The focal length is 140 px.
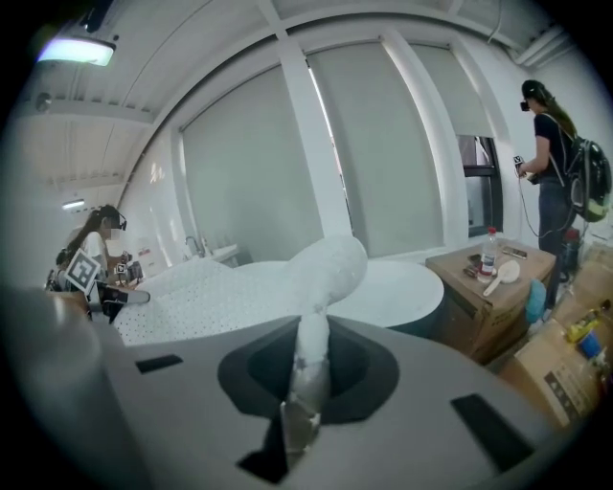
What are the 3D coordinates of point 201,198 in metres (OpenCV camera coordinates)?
(-1.313, -0.552, 1.446)

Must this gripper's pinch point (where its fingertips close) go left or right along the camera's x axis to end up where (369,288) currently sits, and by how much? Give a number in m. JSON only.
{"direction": "right", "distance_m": 0.381}

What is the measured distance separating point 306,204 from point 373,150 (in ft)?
2.30

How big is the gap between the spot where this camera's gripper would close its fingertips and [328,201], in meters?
0.98

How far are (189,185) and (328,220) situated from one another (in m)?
1.84

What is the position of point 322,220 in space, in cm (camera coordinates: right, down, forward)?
(8.0, -17.8, 105.6)

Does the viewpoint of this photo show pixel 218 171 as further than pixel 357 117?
Yes

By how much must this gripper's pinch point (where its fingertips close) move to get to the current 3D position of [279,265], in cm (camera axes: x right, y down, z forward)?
(-25.4, 11.7, 104.0)

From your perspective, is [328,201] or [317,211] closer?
[328,201]

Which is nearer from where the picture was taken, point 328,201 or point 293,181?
point 328,201

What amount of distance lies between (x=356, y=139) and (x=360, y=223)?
27.29 inches

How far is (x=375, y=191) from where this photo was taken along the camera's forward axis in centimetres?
106.1

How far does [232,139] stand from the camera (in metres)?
1.19

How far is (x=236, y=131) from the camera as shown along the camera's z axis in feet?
3.80

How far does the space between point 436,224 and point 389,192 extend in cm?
50.3

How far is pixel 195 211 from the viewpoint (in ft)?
4.96

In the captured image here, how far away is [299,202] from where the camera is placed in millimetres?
1196

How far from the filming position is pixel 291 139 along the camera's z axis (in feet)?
3.52

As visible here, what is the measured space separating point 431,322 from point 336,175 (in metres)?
1.00

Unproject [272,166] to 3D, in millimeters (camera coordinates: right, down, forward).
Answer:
(-346, -699, 1170)

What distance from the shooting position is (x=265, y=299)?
0.438 feet

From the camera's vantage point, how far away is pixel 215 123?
1178 mm

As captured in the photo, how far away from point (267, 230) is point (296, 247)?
321 mm

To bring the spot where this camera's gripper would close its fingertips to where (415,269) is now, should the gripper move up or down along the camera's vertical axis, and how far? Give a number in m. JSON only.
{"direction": "down", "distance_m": 0.090}

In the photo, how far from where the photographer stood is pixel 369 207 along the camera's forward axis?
43.40 inches
